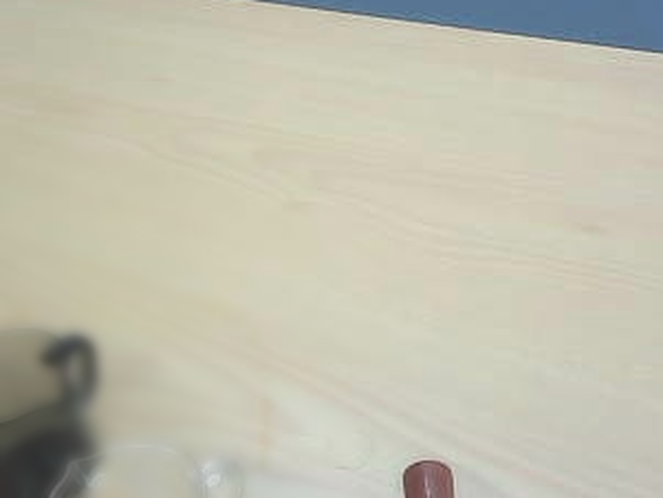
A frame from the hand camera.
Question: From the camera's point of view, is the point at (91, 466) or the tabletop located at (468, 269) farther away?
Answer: The tabletop located at (468, 269).

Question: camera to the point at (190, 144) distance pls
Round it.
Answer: ~0.66 m.

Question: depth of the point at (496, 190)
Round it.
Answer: ~0.58 m.

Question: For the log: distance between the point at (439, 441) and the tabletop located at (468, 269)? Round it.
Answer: ~0.12 m.

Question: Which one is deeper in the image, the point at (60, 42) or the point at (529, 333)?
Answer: The point at (60, 42).

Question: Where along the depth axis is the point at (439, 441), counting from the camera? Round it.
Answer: ~0.44 m.

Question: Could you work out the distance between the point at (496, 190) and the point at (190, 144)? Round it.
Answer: ~0.21 m.

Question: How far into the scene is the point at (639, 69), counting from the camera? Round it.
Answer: ~0.66 m.

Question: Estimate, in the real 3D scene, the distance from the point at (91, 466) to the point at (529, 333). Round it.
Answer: ~0.21 m.

